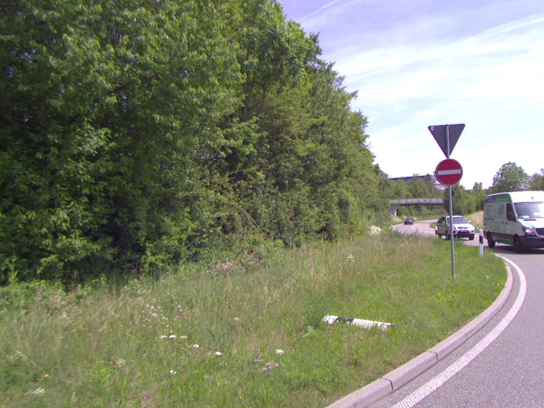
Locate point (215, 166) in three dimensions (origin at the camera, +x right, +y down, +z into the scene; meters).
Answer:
(-2.42, -1.54, 18.68)

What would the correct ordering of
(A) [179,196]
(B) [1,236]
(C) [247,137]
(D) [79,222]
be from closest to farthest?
(B) [1,236], (D) [79,222], (A) [179,196], (C) [247,137]

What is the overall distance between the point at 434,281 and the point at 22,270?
8276 mm

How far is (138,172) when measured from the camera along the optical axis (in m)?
10.5

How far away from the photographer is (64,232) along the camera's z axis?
9129mm

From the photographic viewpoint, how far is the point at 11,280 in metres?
7.50

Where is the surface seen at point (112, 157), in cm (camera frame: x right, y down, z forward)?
(-377, -107, 1045)

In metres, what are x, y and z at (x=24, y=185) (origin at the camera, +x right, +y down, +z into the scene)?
(-4.89, -0.33, 8.86)

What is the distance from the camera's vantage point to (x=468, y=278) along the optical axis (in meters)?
9.29

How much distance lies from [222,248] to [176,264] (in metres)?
3.42

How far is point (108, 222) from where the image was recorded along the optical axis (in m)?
10.4

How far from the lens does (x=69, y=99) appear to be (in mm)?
8204

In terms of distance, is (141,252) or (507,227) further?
(507,227)

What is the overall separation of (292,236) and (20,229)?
38.1 feet

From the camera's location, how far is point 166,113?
963cm

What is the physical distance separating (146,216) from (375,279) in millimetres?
6020

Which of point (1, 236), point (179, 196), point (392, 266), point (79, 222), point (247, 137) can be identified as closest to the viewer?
point (1, 236)

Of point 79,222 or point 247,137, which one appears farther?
point 247,137

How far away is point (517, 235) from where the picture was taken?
55.8ft

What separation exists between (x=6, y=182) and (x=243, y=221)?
29.2 feet

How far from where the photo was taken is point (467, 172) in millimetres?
9203

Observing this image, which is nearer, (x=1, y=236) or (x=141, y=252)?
(x=1, y=236)

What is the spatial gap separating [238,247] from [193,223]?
9.11ft
